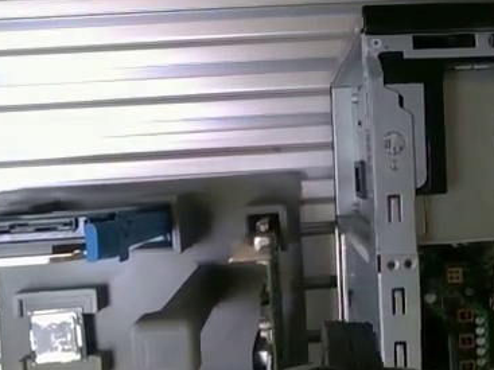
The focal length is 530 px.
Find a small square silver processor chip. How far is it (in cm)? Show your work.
Pixel: (58, 337)
Endpoints: (29, 338), (83, 334)
Apparent span = sqrt((83 - 29)^2 + (338 - 334)^2) = 54 px
Real span ≈ 3.6 cm
Distance from the camera = focal length * real span / apparent span = 530 * 3.6 / 54 = 35.3 cm
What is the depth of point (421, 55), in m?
0.220
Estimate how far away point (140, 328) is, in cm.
24.0
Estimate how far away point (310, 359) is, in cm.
38.7
